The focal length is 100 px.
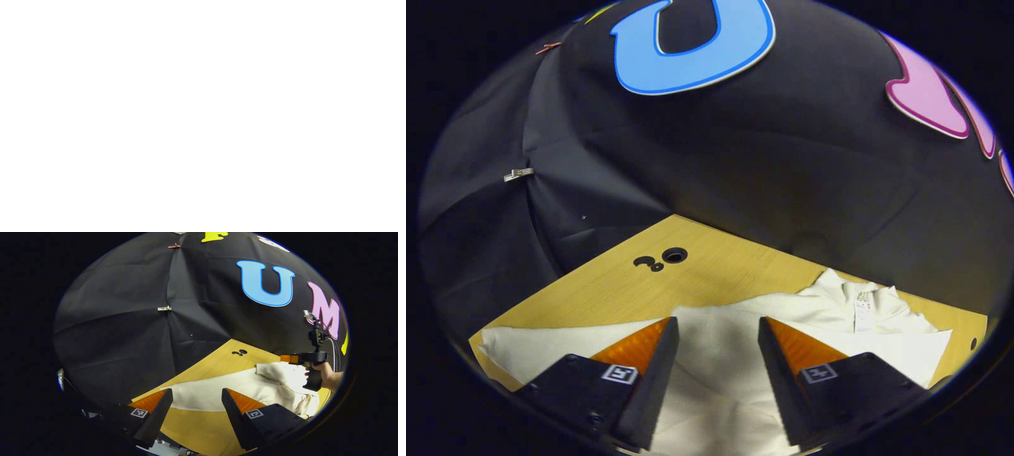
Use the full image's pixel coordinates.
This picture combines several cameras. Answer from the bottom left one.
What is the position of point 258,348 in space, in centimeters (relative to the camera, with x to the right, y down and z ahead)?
(41.9, 1.4, 60.7)

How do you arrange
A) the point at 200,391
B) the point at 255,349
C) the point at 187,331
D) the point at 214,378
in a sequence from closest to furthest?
the point at 200,391 → the point at 214,378 → the point at 255,349 → the point at 187,331

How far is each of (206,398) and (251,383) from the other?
198 millimetres

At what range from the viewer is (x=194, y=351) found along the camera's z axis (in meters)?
0.786

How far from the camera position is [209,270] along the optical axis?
47.9 centimetres

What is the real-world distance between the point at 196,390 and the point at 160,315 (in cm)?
56.4

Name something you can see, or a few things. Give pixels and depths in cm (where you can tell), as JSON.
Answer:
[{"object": "wooden table", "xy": [199, 425]}, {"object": "cream-white garment", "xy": [249, 387], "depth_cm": 31.8}]

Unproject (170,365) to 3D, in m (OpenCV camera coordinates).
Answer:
(-0.222, 0.169, 0.736)

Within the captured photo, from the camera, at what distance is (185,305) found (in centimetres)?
65.4

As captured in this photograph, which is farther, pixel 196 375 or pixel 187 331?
pixel 187 331

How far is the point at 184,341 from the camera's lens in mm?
737

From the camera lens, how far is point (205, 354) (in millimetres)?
785

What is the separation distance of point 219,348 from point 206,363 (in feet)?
0.599

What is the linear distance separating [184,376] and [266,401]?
344 millimetres

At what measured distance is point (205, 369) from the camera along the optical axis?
0.433m

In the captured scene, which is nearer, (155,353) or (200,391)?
(200,391)

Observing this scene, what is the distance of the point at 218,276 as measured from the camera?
475mm

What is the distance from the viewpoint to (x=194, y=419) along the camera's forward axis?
223 mm
